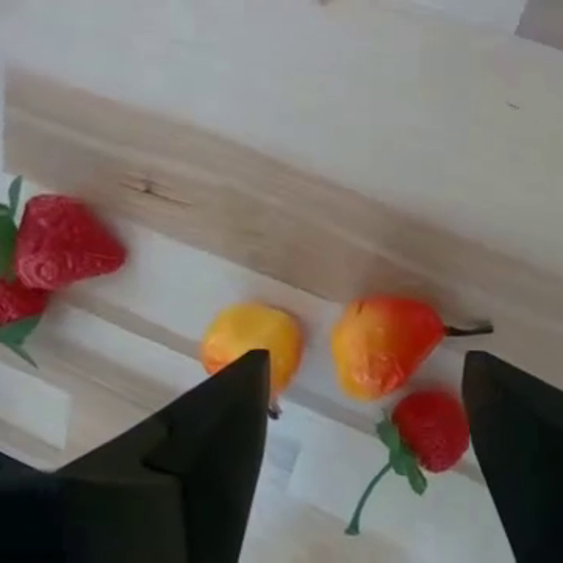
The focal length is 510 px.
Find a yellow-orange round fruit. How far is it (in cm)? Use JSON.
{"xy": [251, 326], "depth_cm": 16.3}
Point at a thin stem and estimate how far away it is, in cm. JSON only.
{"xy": [352, 530], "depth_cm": 20.4}
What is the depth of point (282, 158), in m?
0.156
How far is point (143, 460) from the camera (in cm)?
6.1
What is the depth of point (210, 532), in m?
0.069
